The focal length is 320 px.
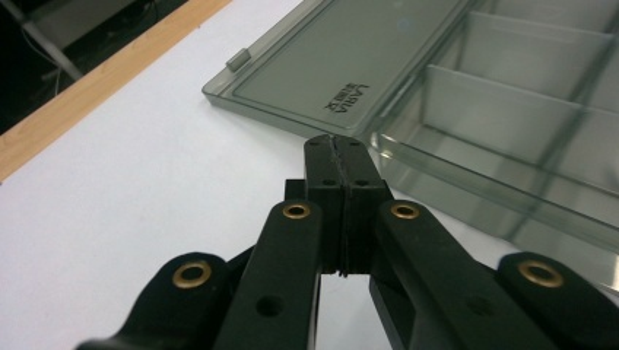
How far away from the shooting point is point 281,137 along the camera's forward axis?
200mm

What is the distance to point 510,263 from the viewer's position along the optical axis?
0.061m

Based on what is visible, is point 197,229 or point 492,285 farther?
point 197,229

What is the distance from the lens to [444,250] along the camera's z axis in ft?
0.210

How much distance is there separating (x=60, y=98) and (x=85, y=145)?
0.125 m

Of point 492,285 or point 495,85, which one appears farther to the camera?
point 495,85

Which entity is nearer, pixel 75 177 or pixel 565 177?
pixel 565 177

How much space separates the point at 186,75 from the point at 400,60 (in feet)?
0.553

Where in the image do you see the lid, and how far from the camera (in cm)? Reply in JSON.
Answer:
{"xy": [343, 66], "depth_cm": 22.4}

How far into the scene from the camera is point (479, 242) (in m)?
0.141

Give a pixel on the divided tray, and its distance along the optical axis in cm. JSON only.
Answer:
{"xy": [526, 94], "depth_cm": 13.1}

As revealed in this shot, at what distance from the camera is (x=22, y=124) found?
0.974ft

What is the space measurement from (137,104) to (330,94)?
0.154m

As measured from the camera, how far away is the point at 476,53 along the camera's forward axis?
182 millimetres

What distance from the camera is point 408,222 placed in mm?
74

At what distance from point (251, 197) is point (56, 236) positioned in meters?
0.122

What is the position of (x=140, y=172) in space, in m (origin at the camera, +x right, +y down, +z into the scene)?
(-0.110, -0.002, 0.206)

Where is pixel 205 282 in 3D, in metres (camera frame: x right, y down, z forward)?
(-0.019, 0.020, 0.059)

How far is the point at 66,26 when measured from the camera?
4.206 ft
